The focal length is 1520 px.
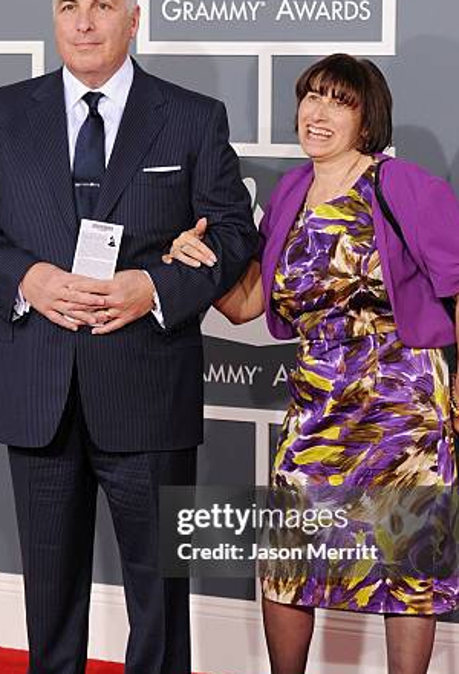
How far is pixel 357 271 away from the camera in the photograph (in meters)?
3.49

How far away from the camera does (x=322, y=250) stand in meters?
3.52

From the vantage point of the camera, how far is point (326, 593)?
3629mm

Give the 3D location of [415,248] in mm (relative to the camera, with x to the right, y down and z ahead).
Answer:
(424, -201, 3473)

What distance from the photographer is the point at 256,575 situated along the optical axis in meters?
4.45

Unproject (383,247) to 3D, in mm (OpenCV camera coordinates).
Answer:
(349, -203, 3459)

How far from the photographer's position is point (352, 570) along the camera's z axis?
143 inches

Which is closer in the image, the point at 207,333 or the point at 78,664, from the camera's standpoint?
the point at 78,664

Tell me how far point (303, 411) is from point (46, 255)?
722 mm

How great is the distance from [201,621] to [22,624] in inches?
23.4

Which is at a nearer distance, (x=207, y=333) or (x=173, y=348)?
(x=173, y=348)

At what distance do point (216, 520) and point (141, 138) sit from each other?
1.13 metres

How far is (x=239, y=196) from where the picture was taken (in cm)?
356

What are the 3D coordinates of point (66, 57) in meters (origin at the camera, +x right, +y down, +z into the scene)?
(-0.37, -0.63, 3.47)

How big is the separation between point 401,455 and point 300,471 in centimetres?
25

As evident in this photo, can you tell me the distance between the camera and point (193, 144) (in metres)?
3.52

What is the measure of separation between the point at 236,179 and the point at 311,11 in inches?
33.9

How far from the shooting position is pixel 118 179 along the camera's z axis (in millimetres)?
3450

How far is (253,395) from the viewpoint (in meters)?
4.42

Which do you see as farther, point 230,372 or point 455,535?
point 230,372

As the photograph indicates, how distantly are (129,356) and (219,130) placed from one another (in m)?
0.57
